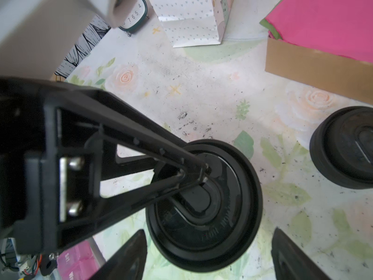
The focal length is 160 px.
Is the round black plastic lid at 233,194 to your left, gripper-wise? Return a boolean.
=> false
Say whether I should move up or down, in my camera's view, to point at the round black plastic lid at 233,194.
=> Camera frame says up.
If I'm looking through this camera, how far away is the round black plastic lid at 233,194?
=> 10.3 cm from the camera.
